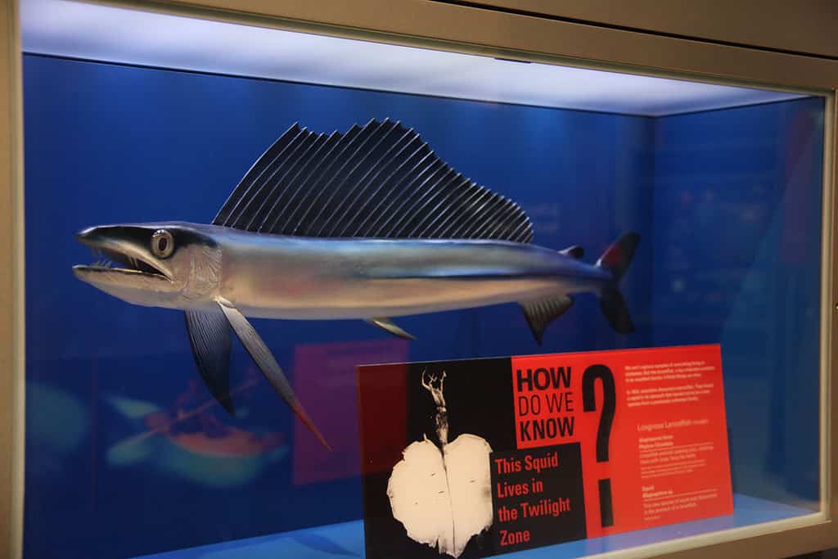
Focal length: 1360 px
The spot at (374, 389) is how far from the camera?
About 9.1 feet

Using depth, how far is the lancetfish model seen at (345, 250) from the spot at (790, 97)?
About 3.8 feet

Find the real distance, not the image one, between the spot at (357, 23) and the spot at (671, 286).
About 3.9 feet

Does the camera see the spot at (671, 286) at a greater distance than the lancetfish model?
Yes

